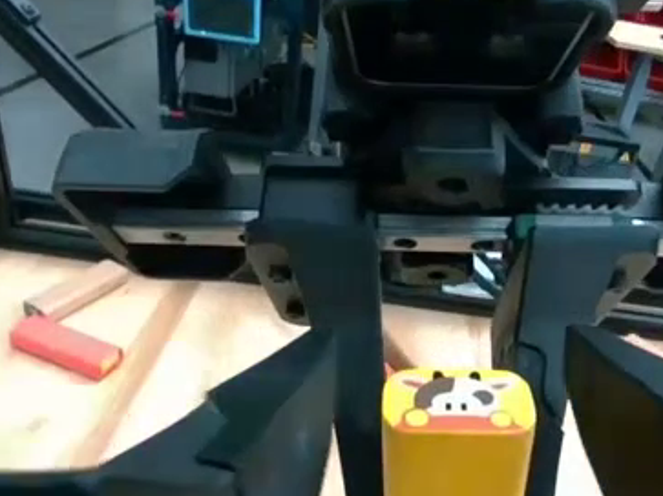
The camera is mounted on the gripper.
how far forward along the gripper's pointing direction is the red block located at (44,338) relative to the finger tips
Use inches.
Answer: 10.2 inches
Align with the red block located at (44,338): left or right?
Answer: Left
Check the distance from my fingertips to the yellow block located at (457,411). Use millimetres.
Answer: 14 millimetres
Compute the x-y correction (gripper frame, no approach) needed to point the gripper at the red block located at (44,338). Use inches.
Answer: 9.9 inches left, then 5.7 inches down
